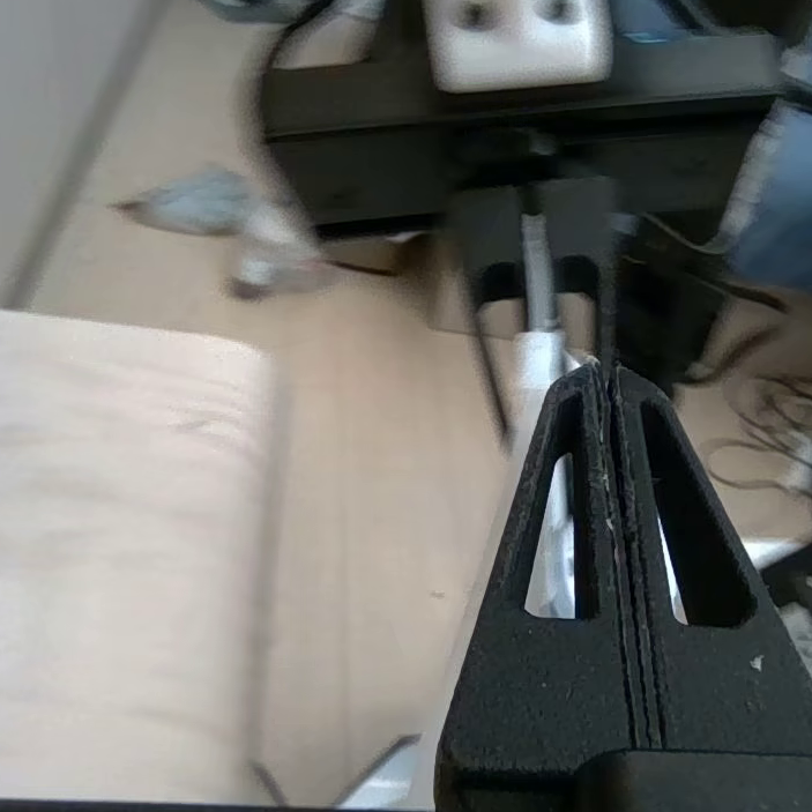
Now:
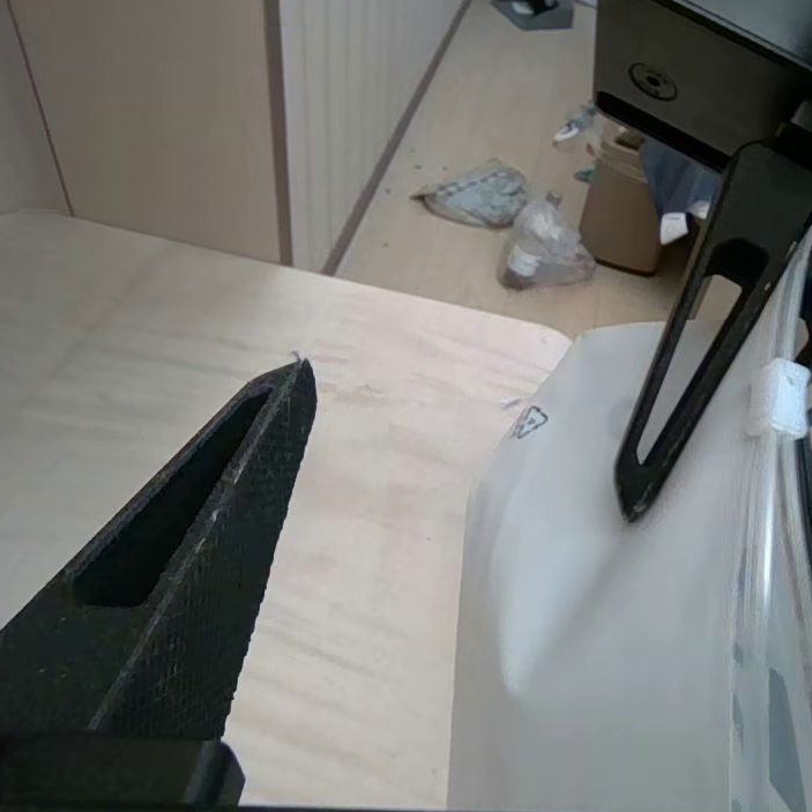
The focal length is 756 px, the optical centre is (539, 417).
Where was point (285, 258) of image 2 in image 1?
out of view
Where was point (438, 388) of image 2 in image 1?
[101, 418]
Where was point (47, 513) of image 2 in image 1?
out of view
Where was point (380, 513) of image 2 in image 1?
[31, 567]
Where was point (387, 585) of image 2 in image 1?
[43, 647]
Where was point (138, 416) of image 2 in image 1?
out of view
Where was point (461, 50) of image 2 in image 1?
[162, 44]
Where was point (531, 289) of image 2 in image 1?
[266, 298]
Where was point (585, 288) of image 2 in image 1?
[324, 292]
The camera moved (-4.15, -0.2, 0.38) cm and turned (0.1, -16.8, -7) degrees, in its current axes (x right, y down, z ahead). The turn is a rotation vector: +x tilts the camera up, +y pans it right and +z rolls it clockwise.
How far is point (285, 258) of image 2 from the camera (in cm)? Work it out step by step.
Match in image 1: out of view, so can't triangulate
Estimated depth ≈ 43.2 cm
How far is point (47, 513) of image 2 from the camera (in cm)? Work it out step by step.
Match in image 1: out of view, so can't triangulate
Estimated depth ≈ 30.4 cm
